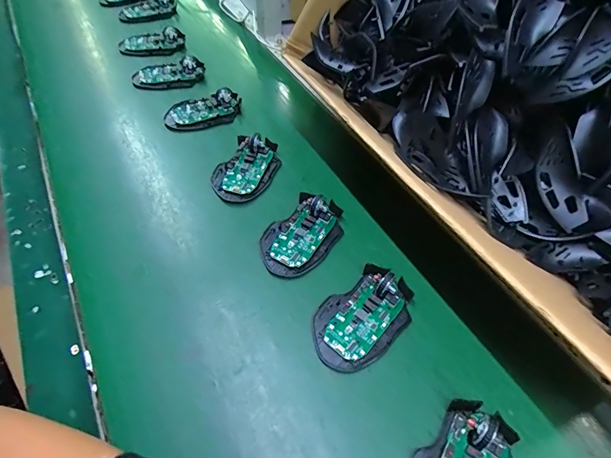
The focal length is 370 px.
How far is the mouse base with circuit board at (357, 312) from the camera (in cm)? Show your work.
Endpoints: (319, 358), (406, 283)
Physical size ~ 11.3 cm
Size in the image = sqrt((406 - 319)**2 + (358 - 283)**2) = 115 px
Depth = focal length * physical size / size in the image = 370 * 11.3 / 115 = 36.4 cm
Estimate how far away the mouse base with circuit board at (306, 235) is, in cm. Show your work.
Endpoints: (334, 202), (267, 271)
Physical size ~ 11.0 cm
Size in the image = sqrt((334 - 267)**2 + (271 - 202)**2) = 96 px
Depth = focal length * physical size / size in the image = 370 * 11.0 / 96 = 42.4 cm
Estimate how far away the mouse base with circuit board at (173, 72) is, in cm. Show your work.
Endpoints: (133, 85), (204, 66)
Physical size ~ 12.4 cm
Size in the image = sqrt((204 - 133)**2 + (85 - 66)**2) = 73 px
Depth = focal length * physical size / size in the image = 370 * 12.4 / 73 = 62.8 cm
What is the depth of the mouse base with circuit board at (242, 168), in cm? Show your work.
Endpoints: (268, 138), (224, 201)
Physical size ~ 10.2 cm
Size in the image = sqrt((268 - 224)**2 + (201 - 138)**2) = 77 px
Depth = focal length * physical size / size in the image = 370 * 10.2 / 77 = 49.0 cm
